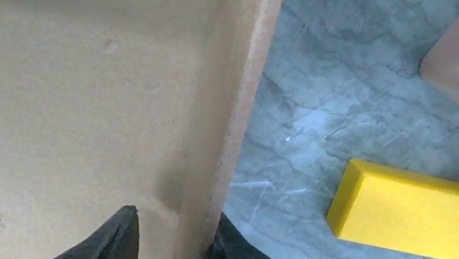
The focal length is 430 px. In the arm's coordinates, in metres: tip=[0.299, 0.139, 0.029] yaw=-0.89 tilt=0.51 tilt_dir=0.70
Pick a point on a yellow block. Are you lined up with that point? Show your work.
Yellow block: at (432, 216)
Going straight down, the gripper lands at: (179, 205)
Offset right in the picture ~ 0.094 m
Offset up in the picture ~ -0.005 m
Picture right, in the arm's axes = (cos(yaw), sin(yaw)) = (cos(-0.89), sin(-0.89)) = (0.629, -0.777)
Picture up, in the arm's axes = (-sin(yaw), cos(yaw)) = (0.777, 0.629)
Move = offset right * picture right + offset up * picture up = 0.094 * (0.629, -0.777) + (-0.005) * (0.777, 0.629) = (0.055, -0.076) m
Target = tip + move = (0.299, 0.139) + (0.055, -0.076) = (0.354, 0.063) m
Length of the move = sqrt(0.055**2 + (-0.076)**2) = 0.094 m
Lined up (within 0.02 m)? 0.094 >= 0.02, so no
